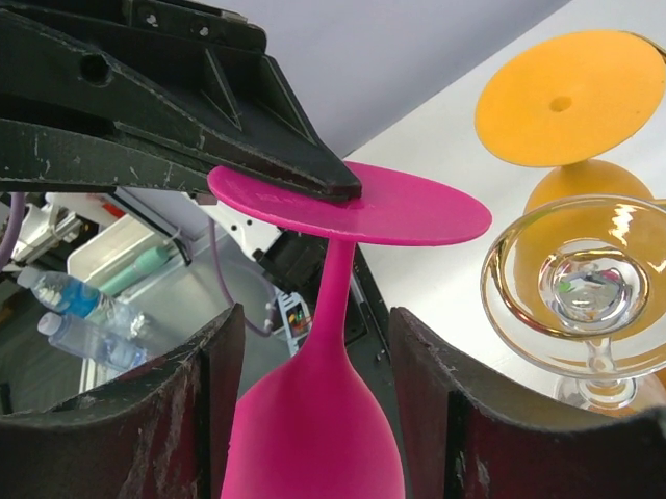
Q: distance from camera to point [439, 286]?
A: 58.0cm
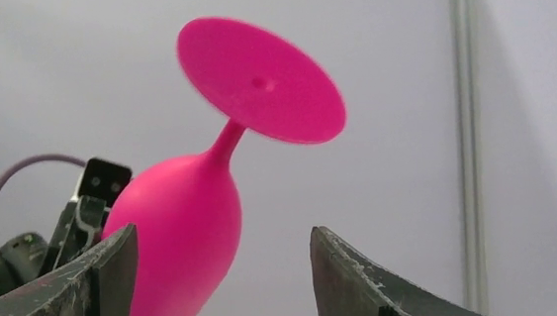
Q: distance from camera to point [530, 303]?
A: 80.0cm
